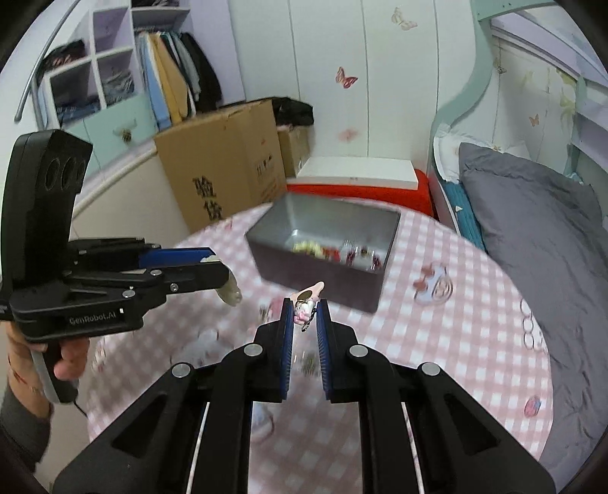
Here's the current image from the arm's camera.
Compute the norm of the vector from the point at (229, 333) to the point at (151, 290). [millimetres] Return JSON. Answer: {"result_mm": 141}
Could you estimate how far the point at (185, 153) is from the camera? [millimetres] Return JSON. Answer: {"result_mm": 779}
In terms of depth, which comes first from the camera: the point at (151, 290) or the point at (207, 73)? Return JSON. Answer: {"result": "point at (151, 290)"}
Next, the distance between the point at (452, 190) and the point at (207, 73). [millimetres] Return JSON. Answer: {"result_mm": 1404}
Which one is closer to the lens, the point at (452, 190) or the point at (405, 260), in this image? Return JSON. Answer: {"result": "point at (405, 260)"}
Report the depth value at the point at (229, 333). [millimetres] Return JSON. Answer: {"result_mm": 223}
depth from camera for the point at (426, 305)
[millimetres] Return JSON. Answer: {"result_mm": 217}
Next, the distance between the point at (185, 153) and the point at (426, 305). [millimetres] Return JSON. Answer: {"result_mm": 916}
